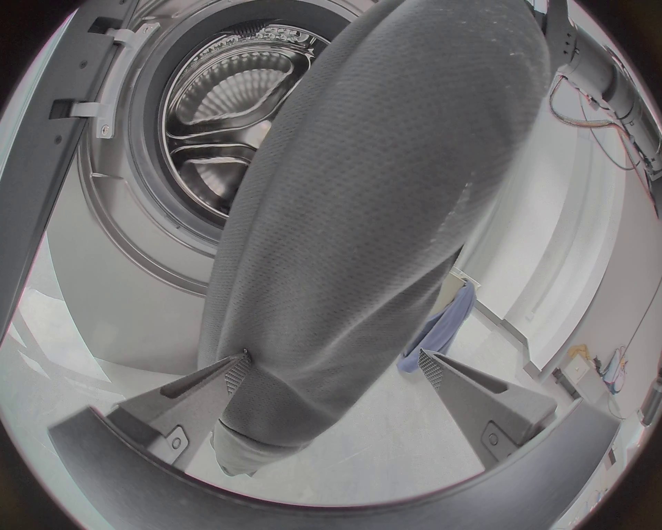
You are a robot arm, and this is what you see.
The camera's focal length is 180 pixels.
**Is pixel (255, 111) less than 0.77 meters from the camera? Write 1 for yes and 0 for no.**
1

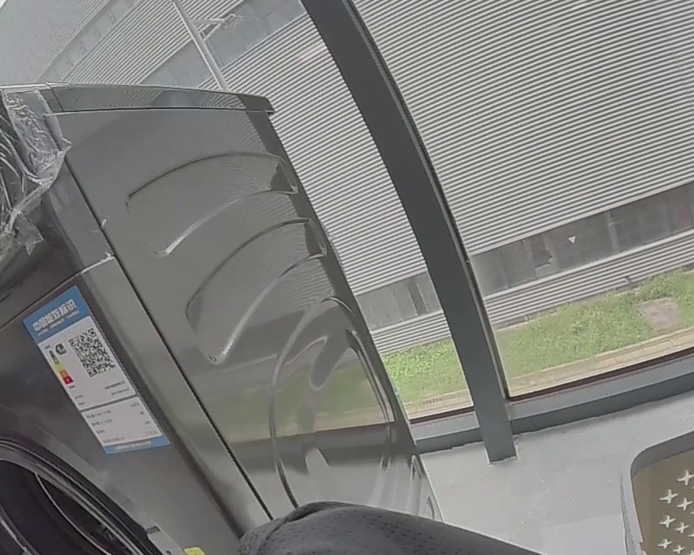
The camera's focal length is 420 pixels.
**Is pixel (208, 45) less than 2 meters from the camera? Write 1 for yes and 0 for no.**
1

